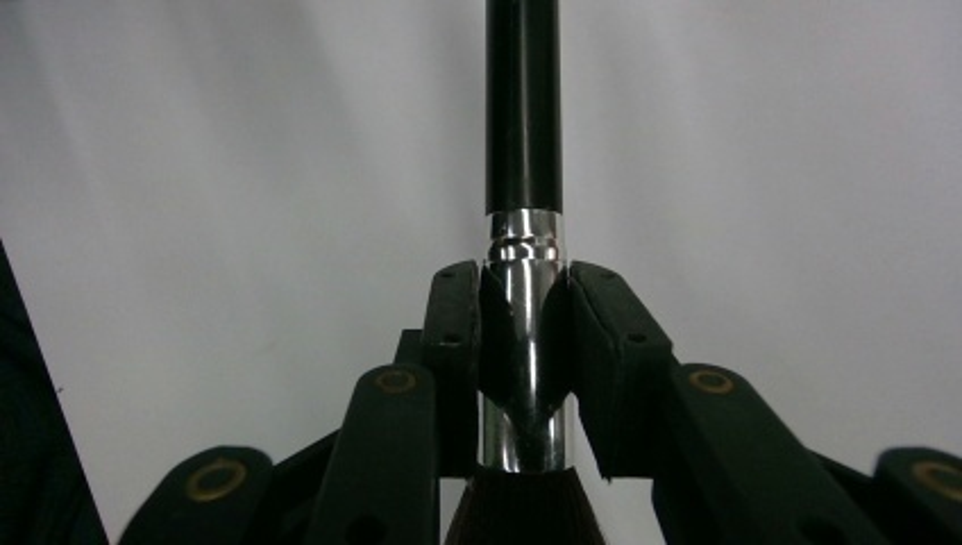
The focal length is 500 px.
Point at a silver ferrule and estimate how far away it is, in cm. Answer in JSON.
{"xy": [525, 389], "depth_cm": 8.2}
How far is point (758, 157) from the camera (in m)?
0.17
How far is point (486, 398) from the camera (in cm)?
8.5
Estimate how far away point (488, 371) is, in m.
0.09
